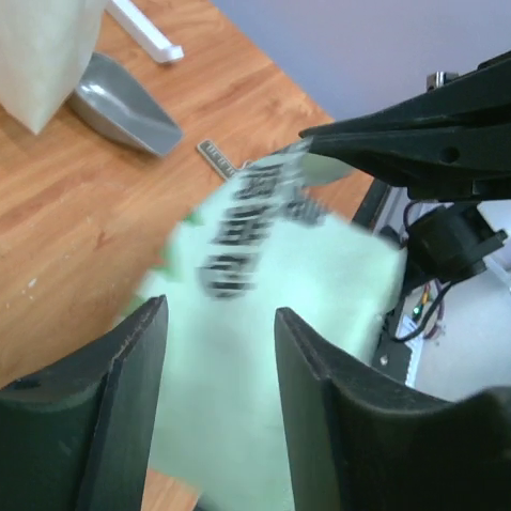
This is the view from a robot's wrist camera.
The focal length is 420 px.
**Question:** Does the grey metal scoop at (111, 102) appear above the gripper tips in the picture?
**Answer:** yes

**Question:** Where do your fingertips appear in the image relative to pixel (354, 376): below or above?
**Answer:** above

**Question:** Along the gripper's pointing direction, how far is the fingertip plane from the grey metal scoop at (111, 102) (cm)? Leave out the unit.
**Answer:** 35.1

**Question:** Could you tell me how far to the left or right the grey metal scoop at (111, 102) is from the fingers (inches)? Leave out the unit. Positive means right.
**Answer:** -5.2

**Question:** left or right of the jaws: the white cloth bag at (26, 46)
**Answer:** left

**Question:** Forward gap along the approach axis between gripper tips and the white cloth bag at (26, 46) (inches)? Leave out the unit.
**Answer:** 8.8

